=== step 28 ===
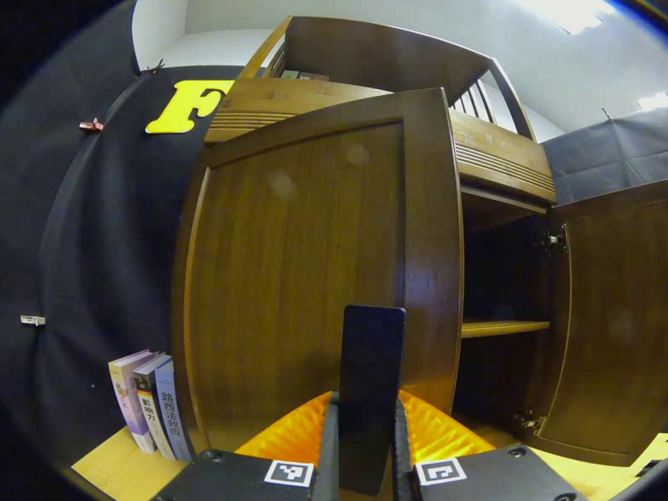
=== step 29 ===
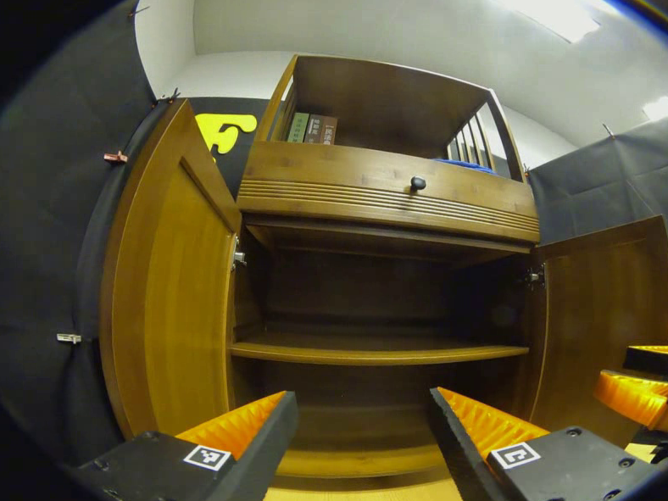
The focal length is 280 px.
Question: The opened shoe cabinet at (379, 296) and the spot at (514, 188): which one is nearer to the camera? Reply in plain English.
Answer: The spot at (514, 188) sits closer.

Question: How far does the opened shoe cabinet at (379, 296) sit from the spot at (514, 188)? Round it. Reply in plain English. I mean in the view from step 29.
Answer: Somewhere around 47 cm.

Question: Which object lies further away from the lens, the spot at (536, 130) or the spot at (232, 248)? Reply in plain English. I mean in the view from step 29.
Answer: The farther one is the spot at (536, 130).

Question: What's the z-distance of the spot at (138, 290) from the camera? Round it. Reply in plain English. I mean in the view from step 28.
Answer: Somewhere near 63 cm.

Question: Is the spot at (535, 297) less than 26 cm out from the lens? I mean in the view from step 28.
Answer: no

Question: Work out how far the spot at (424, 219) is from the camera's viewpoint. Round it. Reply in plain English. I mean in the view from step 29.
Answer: I'd say 42 cm.

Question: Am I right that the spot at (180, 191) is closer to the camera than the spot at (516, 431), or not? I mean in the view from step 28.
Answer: no

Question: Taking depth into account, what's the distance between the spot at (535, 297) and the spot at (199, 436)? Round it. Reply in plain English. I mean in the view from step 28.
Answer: Looks like 56 cm.

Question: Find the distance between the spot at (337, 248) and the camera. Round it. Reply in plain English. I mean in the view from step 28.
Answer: 18 cm from the camera.

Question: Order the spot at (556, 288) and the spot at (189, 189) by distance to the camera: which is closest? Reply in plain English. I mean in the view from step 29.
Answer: Closer: the spot at (189, 189)

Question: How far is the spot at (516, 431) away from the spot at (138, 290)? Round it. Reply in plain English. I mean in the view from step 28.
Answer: I get 100 cm.

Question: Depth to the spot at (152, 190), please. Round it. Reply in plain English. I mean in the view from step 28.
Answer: Maybe 67 cm.

